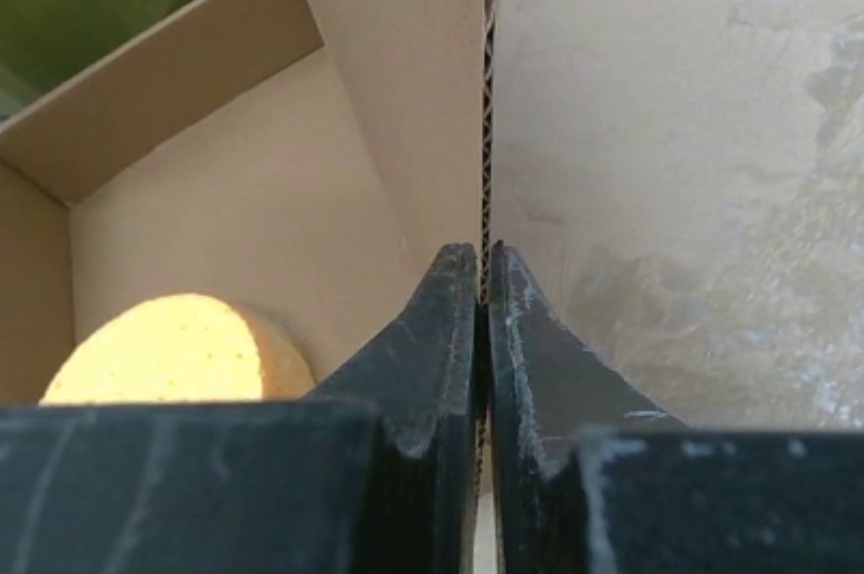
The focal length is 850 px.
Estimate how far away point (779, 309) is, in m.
0.283
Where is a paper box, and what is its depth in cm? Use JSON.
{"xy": [275, 155], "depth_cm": 41.9}
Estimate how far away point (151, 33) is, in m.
0.413
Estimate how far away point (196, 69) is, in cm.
43.4
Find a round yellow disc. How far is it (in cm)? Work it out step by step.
Pixel: (185, 348)
Edge pixels: (75, 350), (291, 346)
Size in pixels = sqrt((291 - 75)**2 + (350 - 346)**2) = 216 px
Actual size ~ 8.5 cm
Depth = focal length * actual size / size in pixels = 850 * 8.5 / 216 = 33.4 cm
